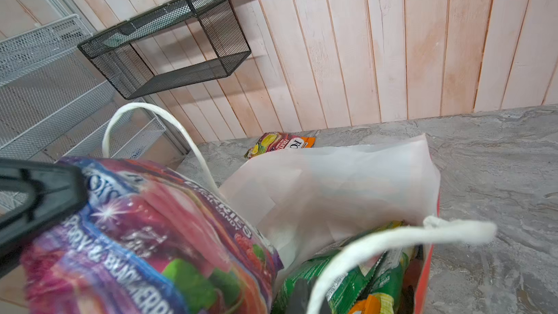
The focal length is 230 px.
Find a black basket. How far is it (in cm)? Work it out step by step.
Position in the image: (109, 50)
Endpoints: (106, 78), (237, 21)
Size in pixels = √((237 - 106)² + (78 - 21)²) = 143 px
True size ≈ 33.8 cm
Depth = focal length × true size / size in pixels = 230 × 33.8 / 143 = 54.4 cm
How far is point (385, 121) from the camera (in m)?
0.597
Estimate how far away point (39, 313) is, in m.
0.069
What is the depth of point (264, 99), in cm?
65.4
